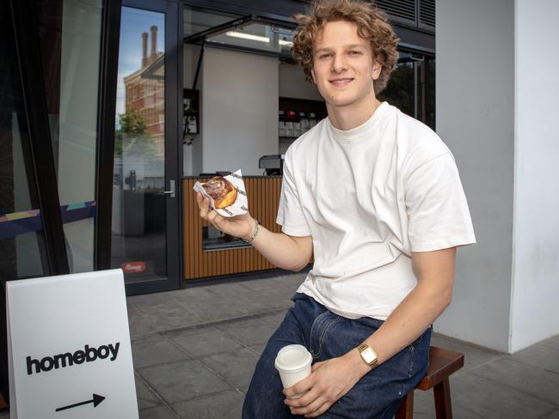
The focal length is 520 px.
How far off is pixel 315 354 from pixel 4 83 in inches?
83.7

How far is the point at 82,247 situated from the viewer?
3.60m

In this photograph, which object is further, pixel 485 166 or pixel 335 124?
pixel 485 166

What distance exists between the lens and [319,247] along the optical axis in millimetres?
1686

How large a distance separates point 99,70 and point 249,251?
2.73m

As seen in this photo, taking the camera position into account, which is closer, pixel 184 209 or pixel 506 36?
pixel 506 36

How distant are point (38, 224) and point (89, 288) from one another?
1265 mm

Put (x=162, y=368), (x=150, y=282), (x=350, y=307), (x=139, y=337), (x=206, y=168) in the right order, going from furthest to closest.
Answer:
(x=206, y=168), (x=150, y=282), (x=139, y=337), (x=162, y=368), (x=350, y=307)

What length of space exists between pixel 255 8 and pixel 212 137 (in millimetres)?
2982

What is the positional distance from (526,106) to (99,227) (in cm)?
288

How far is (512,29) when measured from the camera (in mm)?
3217

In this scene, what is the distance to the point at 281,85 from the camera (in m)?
9.14

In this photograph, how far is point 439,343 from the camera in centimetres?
360

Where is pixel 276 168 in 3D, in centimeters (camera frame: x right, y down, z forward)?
(-4, -48, 616)

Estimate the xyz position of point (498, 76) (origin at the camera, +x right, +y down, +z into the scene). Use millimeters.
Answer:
(1393, -846, 3320)

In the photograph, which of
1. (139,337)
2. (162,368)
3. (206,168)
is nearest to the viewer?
(162,368)

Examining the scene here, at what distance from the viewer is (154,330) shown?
401cm

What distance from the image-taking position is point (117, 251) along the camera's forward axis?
509 cm

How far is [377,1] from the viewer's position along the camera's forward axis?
20.6ft

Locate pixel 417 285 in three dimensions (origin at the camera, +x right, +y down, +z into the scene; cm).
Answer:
(36, 20, 137)

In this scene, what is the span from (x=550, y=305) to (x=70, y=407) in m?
3.19

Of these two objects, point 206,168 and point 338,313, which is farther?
point 206,168

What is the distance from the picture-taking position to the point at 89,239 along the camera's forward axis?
3.62 metres
